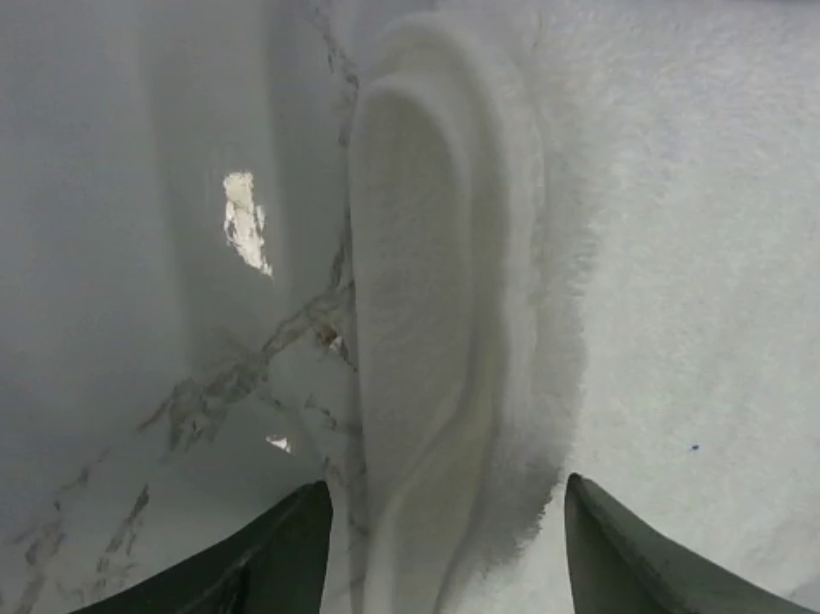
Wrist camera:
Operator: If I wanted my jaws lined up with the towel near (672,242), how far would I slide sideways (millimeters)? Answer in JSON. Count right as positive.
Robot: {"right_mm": 58}
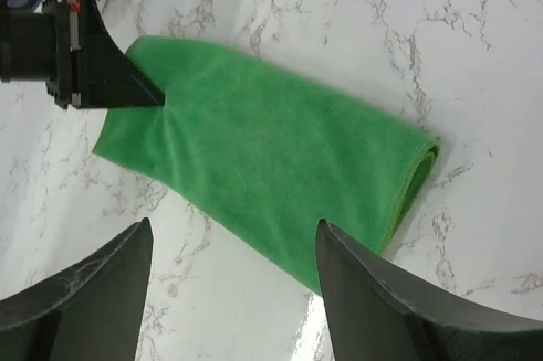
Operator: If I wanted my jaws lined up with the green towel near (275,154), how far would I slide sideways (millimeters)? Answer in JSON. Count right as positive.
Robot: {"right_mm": 36}
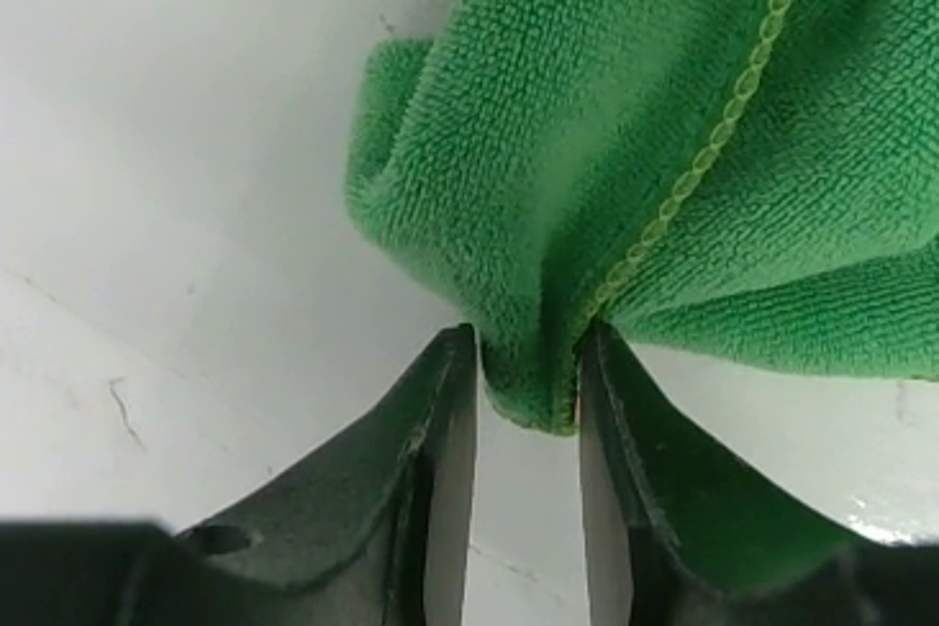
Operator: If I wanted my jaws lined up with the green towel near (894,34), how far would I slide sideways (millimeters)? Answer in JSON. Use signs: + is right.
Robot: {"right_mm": 44}
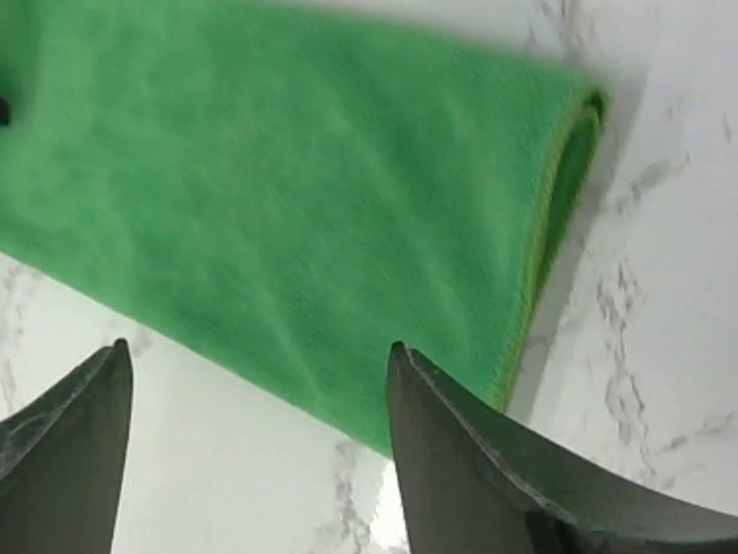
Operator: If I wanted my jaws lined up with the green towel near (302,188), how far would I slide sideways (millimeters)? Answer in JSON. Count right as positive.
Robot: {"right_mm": 17}
